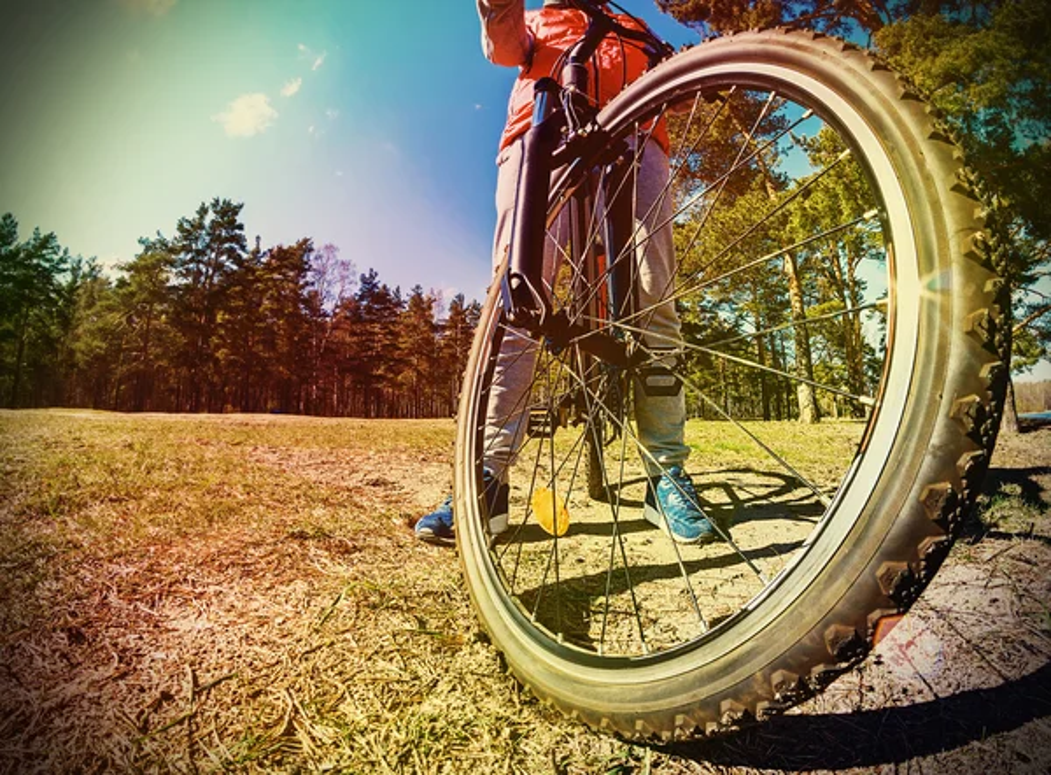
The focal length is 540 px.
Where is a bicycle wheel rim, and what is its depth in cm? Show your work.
Pixel: (878, 440)
Edge pixels: (705, 693), (883, 99)
Span in pixels = √((883 - 705)² + (693 - 99)²) = 620 px
Real span ≈ 56.4 cm
Depth = focal length · real span / span in pixels = 540 · 56.4 / 620 = 49.1 cm
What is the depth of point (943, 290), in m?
0.471
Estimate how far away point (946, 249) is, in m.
0.476
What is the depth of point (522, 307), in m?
0.960
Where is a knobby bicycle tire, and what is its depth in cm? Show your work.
Pixel: (866, 498)
Edge pixels: (640, 735), (929, 114)
Span in pixels = √((929 - 640)² + (735 - 114)²) = 685 px
Real span ≈ 61.3 cm
Depth = focal length · real span / span in pixels = 540 · 61.3 / 685 = 48.3 cm
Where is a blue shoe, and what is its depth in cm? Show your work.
Pixel: (444, 514)
Edge pixels: (416, 535), (507, 497)
Span in pixels = √((507 - 416)² + (535 - 497)²) = 99 px
Real span ≈ 21.1 cm
Depth = focal length · real span / span in pixels = 540 · 21.1 / 99 = 115.1 cm
